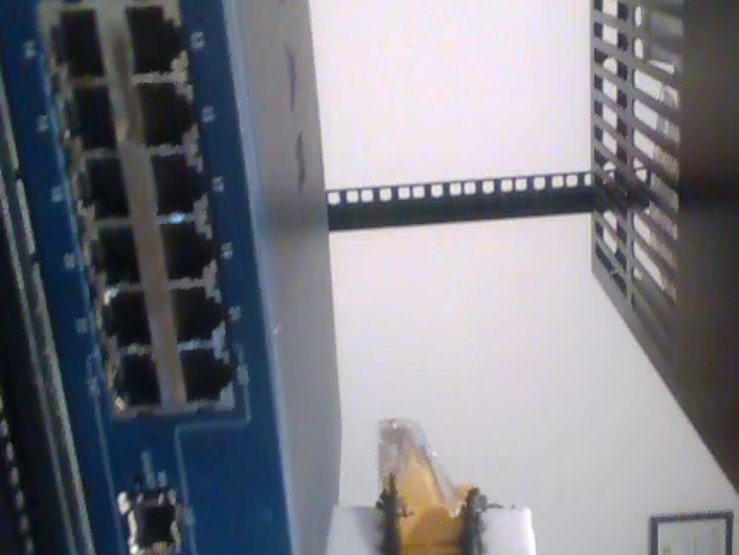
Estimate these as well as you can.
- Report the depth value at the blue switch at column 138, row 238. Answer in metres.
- 0.217 metres.
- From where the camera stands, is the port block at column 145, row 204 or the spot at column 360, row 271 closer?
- The port block at column 145, row 204.
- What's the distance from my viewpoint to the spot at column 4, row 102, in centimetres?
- 20.6 centimetres.
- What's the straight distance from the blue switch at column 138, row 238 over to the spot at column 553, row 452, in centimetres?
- 248.5 centimetres.
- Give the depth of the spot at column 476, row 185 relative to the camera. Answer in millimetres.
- 914 millimetres.
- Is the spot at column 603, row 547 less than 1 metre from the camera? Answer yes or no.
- No.
